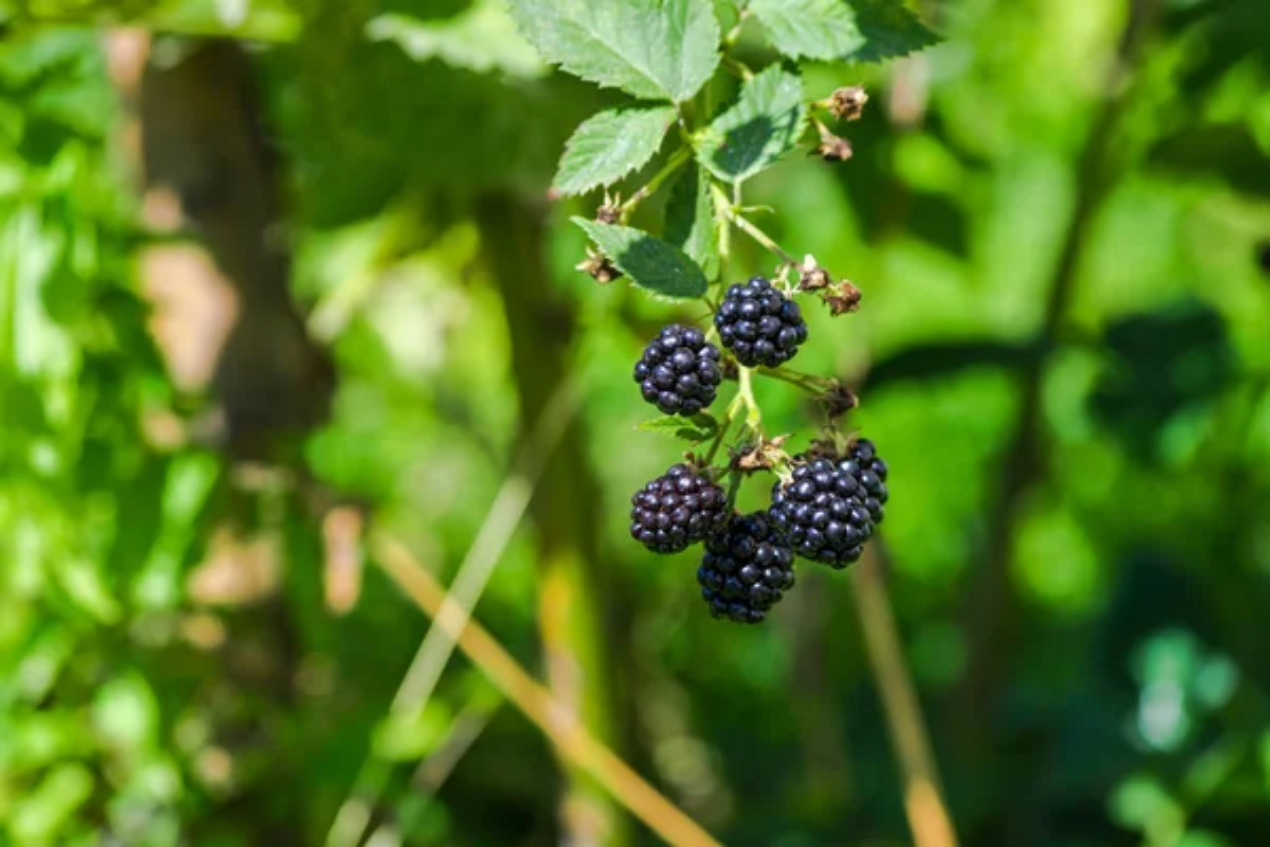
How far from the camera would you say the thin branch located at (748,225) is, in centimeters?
38.2 cm
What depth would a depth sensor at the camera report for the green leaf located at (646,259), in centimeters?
36.7 cm
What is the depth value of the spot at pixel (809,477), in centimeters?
37.1 cm
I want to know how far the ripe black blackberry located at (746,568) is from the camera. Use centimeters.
38.0 cm
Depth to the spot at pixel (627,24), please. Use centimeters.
39.4 cm
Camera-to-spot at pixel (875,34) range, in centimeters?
39.6 cm
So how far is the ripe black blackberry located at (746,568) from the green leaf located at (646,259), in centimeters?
5.7 cm
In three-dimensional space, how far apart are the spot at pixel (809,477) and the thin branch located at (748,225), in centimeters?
4.6 cm
